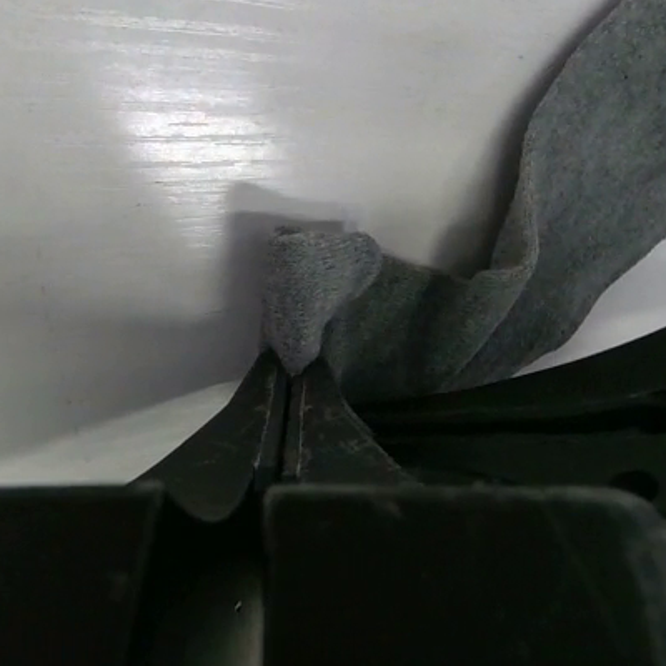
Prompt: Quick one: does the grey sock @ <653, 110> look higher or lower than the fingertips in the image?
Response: higher

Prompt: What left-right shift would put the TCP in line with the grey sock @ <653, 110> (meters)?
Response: 0.09 meters right

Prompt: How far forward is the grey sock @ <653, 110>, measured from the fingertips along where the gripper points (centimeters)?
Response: 6 centimeters

